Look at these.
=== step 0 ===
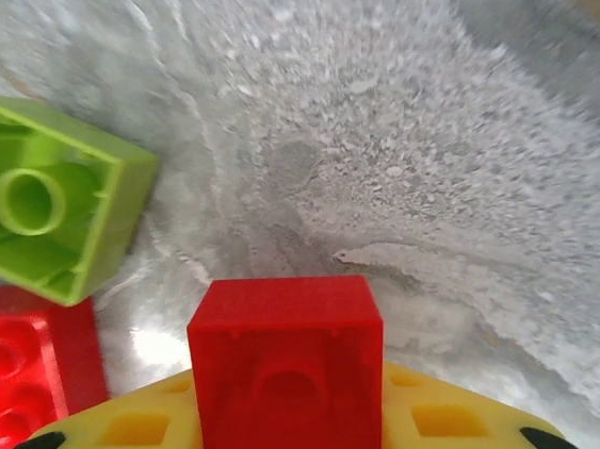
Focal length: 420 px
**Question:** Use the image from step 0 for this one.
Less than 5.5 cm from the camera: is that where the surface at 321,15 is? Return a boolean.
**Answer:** False

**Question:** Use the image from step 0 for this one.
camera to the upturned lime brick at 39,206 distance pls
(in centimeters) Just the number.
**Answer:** 8.3

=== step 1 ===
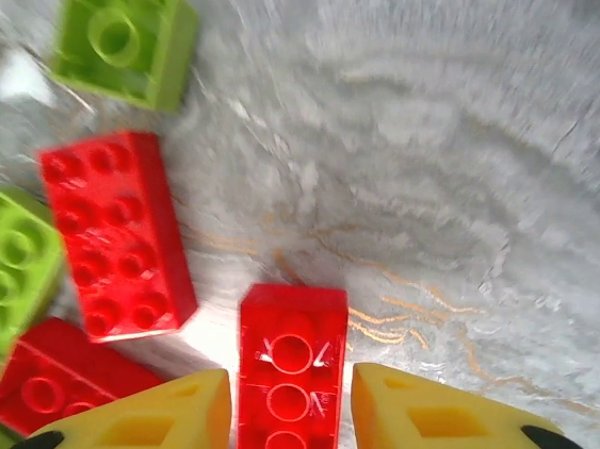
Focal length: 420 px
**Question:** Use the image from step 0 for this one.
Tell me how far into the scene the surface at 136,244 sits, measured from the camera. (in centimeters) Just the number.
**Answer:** 10.2

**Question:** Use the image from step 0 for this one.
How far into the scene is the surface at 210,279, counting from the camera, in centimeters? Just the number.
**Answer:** 10.4

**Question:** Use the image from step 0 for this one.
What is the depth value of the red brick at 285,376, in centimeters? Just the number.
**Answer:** 6.5

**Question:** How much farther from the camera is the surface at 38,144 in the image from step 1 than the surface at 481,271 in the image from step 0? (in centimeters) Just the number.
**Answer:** 4.1

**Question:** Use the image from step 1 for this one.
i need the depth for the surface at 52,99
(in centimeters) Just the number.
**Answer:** 14.0

